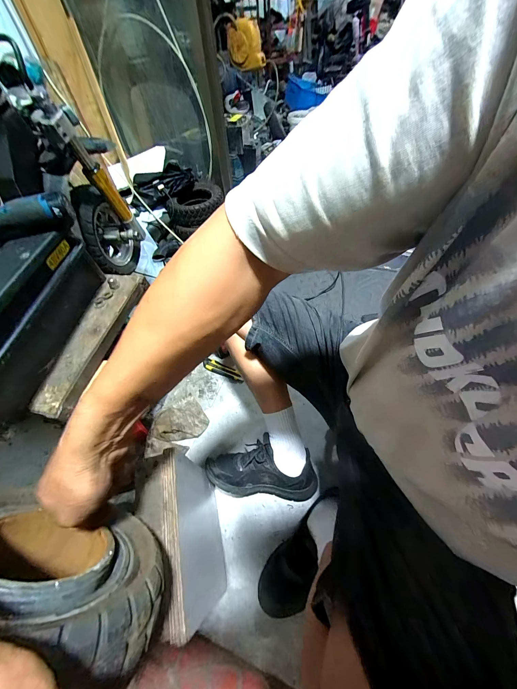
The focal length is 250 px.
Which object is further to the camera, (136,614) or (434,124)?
(136,614)

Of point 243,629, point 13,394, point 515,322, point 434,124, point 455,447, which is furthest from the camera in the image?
point 243,629

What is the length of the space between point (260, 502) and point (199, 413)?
302 mm

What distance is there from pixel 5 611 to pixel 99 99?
165.6cm

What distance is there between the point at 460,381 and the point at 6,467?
1.021 metres

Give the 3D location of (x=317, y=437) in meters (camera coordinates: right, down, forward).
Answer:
(0.169, 0.268, 0.721)

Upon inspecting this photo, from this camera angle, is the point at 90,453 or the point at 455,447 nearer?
the point at 455,447

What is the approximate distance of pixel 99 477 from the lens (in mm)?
243

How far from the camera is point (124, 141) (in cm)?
131.1

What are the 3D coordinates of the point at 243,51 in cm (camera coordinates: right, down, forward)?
(-10.8, -213.9, 182.9)

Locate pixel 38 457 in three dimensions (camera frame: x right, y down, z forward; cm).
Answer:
(-64.9, 33.2, 74.0)

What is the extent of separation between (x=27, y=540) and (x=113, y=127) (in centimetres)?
160.3

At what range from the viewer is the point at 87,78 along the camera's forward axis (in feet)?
3.483

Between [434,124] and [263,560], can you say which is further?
[263,560]

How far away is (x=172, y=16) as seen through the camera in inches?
49.44

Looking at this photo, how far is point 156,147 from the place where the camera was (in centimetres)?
115.3

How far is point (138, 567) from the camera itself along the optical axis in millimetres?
256

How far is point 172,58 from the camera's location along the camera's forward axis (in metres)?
1.248

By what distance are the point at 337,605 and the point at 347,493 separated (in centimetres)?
13.1

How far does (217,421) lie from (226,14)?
2.738 m

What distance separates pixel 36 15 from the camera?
0.895 metres

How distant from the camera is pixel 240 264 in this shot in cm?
20.7

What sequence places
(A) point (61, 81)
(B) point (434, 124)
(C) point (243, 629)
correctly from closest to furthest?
(B) point (434, 124) < (C) point (243, 629) < (A) point (61, 81)
